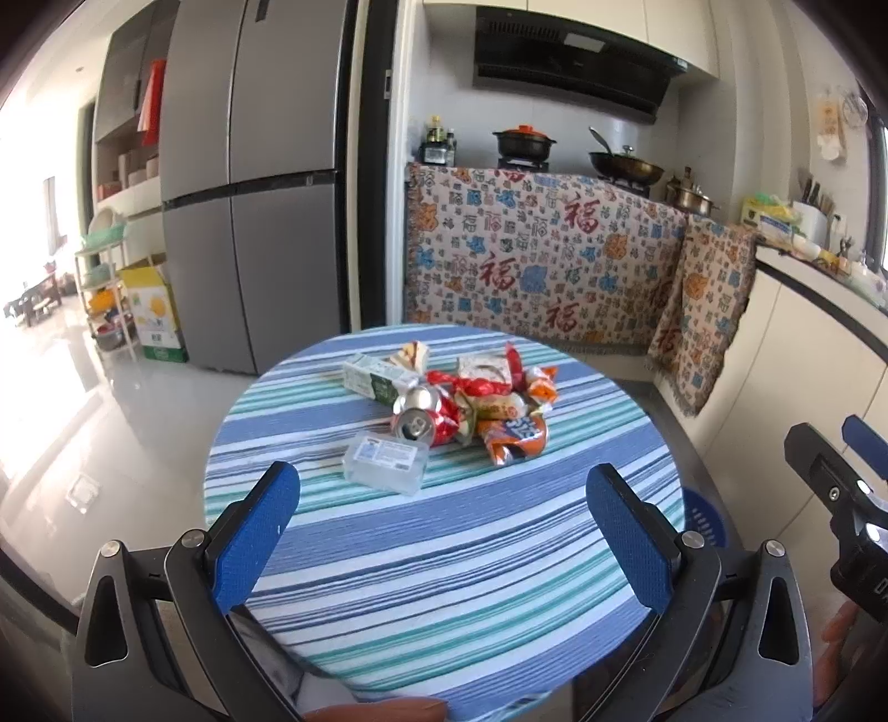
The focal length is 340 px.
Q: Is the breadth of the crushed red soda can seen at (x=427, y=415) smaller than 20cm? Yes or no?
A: yes
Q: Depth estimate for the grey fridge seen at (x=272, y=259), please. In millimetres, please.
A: 1133mm
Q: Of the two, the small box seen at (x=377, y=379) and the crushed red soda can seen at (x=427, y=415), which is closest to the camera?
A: the crushed red soda can
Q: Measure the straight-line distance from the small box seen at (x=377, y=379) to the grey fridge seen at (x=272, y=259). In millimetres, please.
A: 929mm
